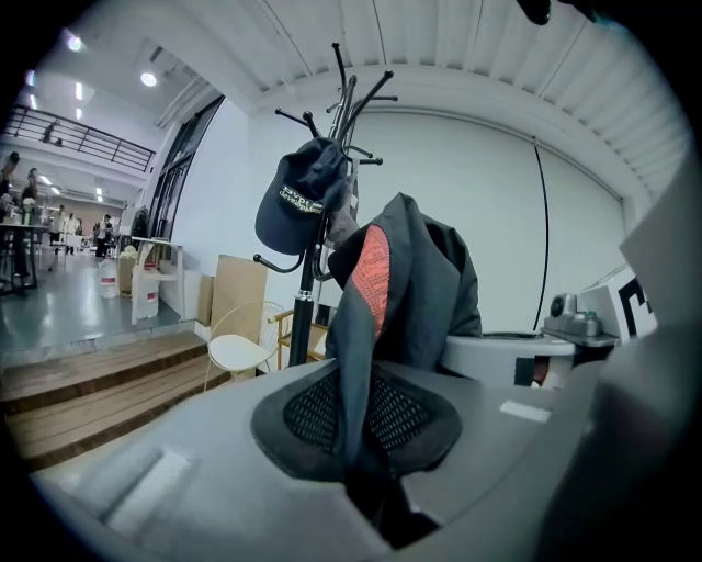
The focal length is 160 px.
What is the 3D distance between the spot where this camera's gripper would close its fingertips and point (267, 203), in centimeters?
31.2

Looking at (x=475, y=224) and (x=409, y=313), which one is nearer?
(x=409, y=313)

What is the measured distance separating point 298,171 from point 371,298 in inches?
12.16

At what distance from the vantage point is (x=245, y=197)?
4.114ft

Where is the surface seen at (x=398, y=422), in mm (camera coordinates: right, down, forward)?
(25, 74, 67)

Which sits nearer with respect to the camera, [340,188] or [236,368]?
[340,188]

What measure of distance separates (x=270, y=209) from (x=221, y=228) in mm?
1557

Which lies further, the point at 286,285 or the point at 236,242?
the point at 236,242

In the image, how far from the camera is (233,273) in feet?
4.096

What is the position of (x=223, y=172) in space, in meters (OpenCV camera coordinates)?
(-1.392, -1.159, 1.362)

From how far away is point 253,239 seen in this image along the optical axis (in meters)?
1.211

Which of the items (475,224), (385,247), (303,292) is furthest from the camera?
(475,224)

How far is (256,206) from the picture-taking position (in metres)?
1.213

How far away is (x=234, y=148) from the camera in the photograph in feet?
4.388

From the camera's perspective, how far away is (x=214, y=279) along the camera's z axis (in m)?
1.320

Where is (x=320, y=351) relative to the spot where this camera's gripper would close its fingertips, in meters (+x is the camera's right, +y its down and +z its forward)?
(-0.147, 0.293, 0.626)

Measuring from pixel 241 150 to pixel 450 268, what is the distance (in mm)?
2167

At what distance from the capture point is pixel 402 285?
102 millimetres

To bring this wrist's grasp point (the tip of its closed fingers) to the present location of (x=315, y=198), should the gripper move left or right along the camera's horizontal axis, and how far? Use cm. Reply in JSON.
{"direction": "left", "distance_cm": 7.9}

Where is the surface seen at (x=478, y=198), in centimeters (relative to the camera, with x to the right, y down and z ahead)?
(95.1, -59.6, 97.4)

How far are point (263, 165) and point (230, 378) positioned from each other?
1876 mm

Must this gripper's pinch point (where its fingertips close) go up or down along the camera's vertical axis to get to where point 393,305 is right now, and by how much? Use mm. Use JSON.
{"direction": "up", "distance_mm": 36}

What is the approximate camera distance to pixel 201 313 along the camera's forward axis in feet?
4.319

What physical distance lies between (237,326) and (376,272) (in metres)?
1.524

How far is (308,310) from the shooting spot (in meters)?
0.401

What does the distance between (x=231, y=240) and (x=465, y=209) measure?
6.297 feet

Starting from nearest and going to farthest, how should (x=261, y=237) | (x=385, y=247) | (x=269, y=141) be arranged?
1. (x=385, y=247)
2. (x=261, y=237)
3. (x=269, y=141)
